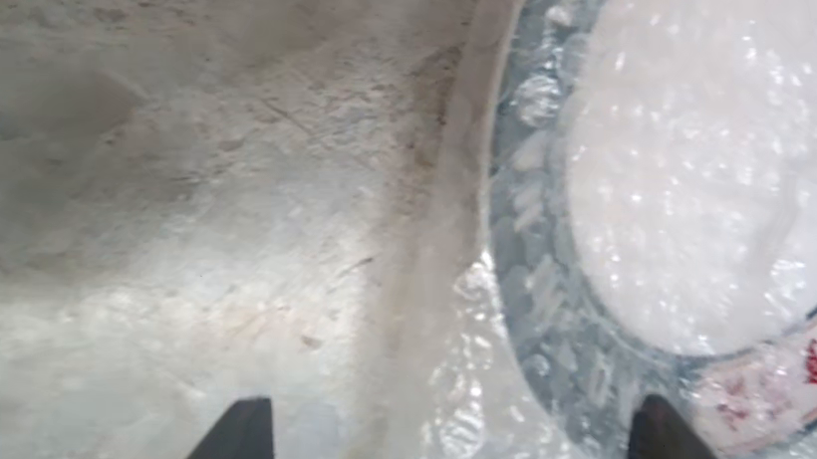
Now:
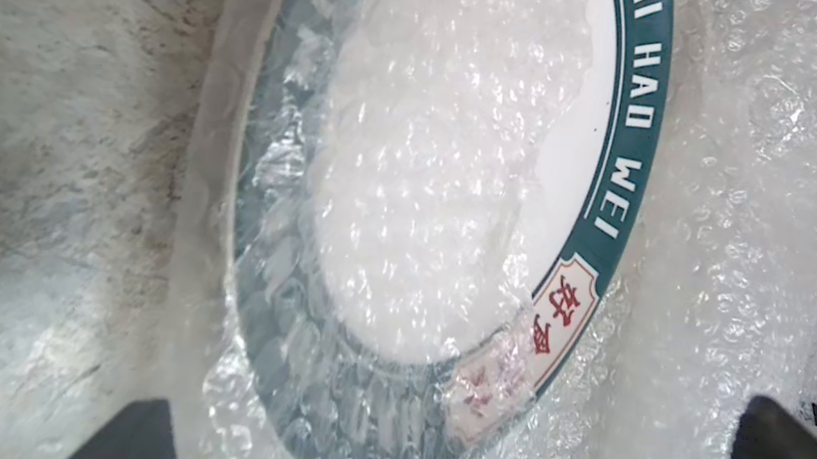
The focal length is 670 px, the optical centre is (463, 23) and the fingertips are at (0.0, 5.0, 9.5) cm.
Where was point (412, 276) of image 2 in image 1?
[664, 253]
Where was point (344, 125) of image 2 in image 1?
[601, 69]
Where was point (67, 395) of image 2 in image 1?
[346, 276]
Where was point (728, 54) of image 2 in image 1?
out of view
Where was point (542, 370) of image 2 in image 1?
[815, 404]
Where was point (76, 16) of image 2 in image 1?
out of view
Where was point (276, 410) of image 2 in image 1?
[517, 336]
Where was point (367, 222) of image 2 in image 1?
[618, 180]
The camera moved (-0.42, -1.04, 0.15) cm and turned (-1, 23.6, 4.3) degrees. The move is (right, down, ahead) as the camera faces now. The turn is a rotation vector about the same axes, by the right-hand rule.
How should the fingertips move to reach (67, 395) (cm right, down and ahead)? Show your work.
In image 1: (346, 276)
Lens distortion: small
Corrected for the turn = (346, 276) rotated by (1, -23.6, -4.3) degrees = (46, 326)
Parallax in y = 326 - 395 = -69 px
Pixels from centre = 326 - 23 = 303 px
Depth = (focal length * move down - pixels from centre * move ahead) / parallax = (670 * (-1.04) - 303 * 0.15) / (-69) = (-696.8 - 45.45) / (-69) = -742.25 / (-69) = 10.8 cm
Right of the camera ≈ -6.4 cm
Down from the camera ≈ 5.6 cm
From the fingertips = (right, down, depth) - fingertips = (-6.4, 5.6, 10.8) - (0.0, 5.0, 9.5) = (-6.4, 0.6, 1.3) cm
Between the fingers? no
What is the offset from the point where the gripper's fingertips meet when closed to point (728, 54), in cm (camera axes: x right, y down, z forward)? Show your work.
In image 1: out of view, so can't triangulate
Depth by eye ≈ 28.4 cm
Right of the camera = (x - centre x) * depth / focal length = (728 - 463) * 28.4 / 670 = 11.2 cm
Down from the camera = (y - centre y) * depth / focal length = (54 - 23) * 28.4 / 670 = 1.3 cm
From the fingertips = (right, down, depth) - fingertips = (11.2, 1.3, 28.4) - (0.0, 5.0, 9.5) = (11.2, -3.7, 18.9) cm
Between the fingers? no
